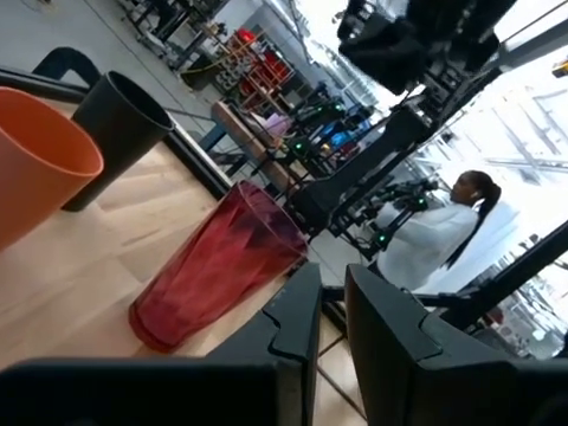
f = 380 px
How far away from the viewer does the spot at [42, 213] sit, in cm? Round it.
26
Depth ordering question: the spot at [5, 140] in front of the spot at [556, 44] relative to the camera?
Yes
In this picture, how far from the camera is the spot at [550, 199], in cm? Round it.
397
Which of the two, the spot at [204, 201] or the spot at [337, 81], is further from the camera?
spot at [337, 81]
Kindly provide the distance between the spot at [556, 44] and the spot at [204, 201]. [cm] Round it.
229
How far apart, point to point, are the spot at [218, 52] and the spot at [550, 199], in cm? Round it.
426
What's the distance between the spot at [5, 140] and the spot at [42, 213], in cm? Round it.
6
Is the spot at [218, 52] less than 220 centimeters away from where the picture was taken?
No
